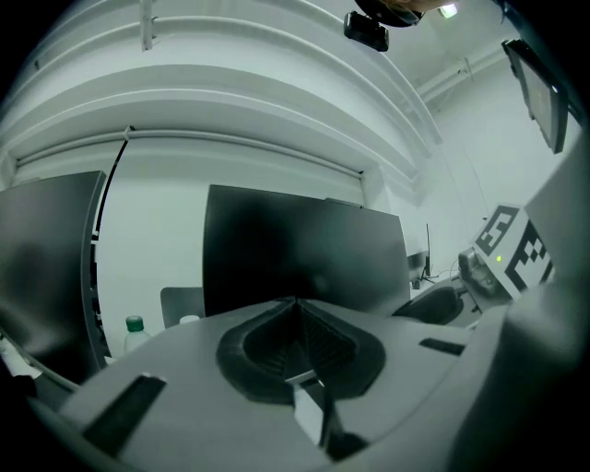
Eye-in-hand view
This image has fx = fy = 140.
Operator: Tell me: the surface at (394, 140) or the surface at (185, 202), which is nearer the camera? Answer in JSON.
Robot: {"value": "surface at (185, 202)"}
Operator: Is distance camera to the surface at (419, 204) smaller than 69 cm? Answer in JSON.
Robot: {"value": false}
Operator: More than 24 cm between the camera and the surface at (400, 257)? Answer in JSON.
Robot: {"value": true}
Operator: How far into the scene is the surface at (366, 223), counting from the camera? Answer in cm. No need to be exact. Answer in JSON.
Robot: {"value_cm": 30}
Operator: Farther one, the surface at (241, 137) or the surface at (362, 291)? Answer in JSON.
Robot: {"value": "surface at (241, 137)"}
Operator: How far apart, point to point, are the surface at (241, 137) and the surface at (394, 140)? Answer in cm. No need to be exact. Answer in JSON.
Robot: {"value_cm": 148}
Operator: Please compute the straight-line distance between the surface at (400, 257) and the surface at (366, 223). Answer in cm. No need to be exact. Answer in JSON.
Robot: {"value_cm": 18}
